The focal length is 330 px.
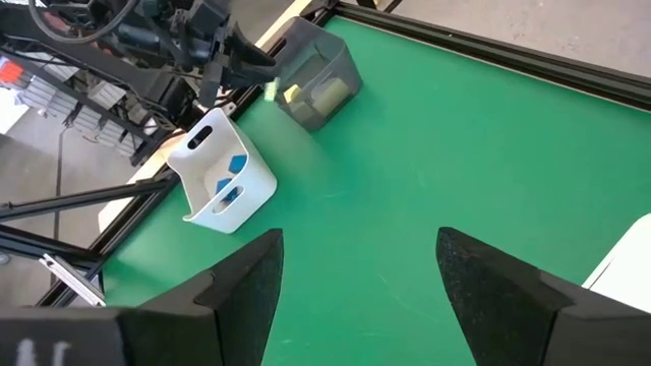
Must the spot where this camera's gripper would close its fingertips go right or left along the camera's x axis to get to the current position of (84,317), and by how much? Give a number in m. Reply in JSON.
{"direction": "left", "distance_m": 0.036}

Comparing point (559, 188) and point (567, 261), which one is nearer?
point (567, 261)

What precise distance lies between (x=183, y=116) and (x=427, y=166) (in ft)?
1.509

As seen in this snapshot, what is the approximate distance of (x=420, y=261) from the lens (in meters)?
0.349

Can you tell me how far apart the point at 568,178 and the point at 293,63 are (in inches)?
18.67

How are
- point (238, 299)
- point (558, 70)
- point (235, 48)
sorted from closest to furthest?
point (238, 299), point (558, 70), point (235, 48)

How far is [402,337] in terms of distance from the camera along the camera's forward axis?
32.4cm

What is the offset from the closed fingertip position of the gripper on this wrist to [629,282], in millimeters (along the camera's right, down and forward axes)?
(176, 42, 91)

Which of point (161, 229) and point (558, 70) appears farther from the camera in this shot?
point (161, 229)

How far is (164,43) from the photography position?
0.409 m

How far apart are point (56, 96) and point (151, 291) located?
222.7 cm

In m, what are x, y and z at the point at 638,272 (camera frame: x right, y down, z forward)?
(0.192, 0.055, 0.200)

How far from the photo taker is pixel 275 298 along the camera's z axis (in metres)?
0.093

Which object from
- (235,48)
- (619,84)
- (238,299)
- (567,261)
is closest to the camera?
(238,299)

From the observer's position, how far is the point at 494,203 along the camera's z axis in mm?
337

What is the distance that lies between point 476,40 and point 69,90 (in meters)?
2.534

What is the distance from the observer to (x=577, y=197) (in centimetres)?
30.2

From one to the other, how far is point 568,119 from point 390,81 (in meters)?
0.236

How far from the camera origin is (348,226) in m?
0.415

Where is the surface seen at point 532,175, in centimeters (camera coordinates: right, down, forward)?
(20.9, -0.9, 33.1)

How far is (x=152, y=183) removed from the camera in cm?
63.9

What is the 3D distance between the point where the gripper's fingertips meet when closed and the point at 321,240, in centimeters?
32.1

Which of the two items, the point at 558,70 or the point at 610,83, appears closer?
the point at 610,83

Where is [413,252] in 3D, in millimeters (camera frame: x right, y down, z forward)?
(95, 75, 357)

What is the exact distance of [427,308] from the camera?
324 millimetres

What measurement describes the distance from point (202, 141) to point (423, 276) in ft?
1.472

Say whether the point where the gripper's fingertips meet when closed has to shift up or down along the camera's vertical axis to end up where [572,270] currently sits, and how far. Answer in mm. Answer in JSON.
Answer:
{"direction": "down", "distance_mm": 57}
